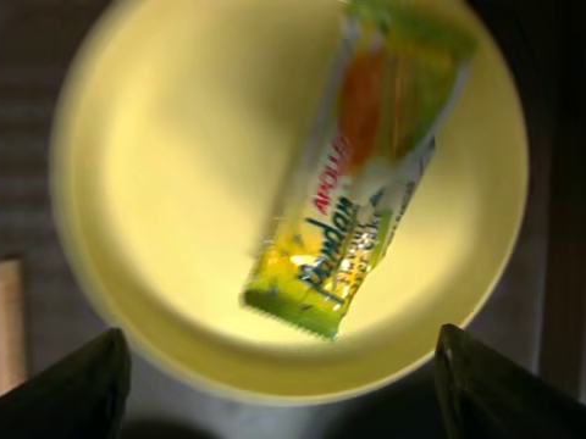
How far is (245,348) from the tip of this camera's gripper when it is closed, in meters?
0.083

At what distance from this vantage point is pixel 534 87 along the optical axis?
0.161 metres

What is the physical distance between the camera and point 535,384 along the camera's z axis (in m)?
0.068

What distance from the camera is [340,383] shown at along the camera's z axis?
168 mm

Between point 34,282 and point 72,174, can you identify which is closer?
point 72,174

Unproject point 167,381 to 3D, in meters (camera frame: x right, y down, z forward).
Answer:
(-0.058, 0.075, 0.182)

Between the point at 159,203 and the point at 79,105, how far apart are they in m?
0.049

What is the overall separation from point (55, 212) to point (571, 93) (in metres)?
0.224

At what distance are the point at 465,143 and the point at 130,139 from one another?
136 mm

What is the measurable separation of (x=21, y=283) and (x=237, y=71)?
0.141 meters

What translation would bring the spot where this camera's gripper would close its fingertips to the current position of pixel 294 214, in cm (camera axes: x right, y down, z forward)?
(0.5, -3.7, 6.6)

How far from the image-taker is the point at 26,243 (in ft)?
0.583

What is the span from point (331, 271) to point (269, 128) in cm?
6.4

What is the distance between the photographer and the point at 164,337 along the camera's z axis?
0.556ft

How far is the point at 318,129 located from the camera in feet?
0.524

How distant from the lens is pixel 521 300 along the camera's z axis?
17.0 cm

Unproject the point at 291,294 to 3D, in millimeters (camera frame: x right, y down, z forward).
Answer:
(-1, 31, 165)

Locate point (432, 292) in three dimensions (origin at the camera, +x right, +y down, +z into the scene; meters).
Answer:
(0.057, 0.030, 0.165)

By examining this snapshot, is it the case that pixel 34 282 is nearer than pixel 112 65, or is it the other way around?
pixel 112 65

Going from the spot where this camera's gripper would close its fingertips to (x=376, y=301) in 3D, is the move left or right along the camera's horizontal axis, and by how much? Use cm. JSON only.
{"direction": "right", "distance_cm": 4.0}

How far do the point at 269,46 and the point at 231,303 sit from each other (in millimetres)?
108

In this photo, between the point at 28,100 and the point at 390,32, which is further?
the point at 28,100

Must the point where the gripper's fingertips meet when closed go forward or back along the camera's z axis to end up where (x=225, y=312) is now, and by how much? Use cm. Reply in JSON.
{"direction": "forward", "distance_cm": 7.8}

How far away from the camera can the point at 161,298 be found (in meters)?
0.172

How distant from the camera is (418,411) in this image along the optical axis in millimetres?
177
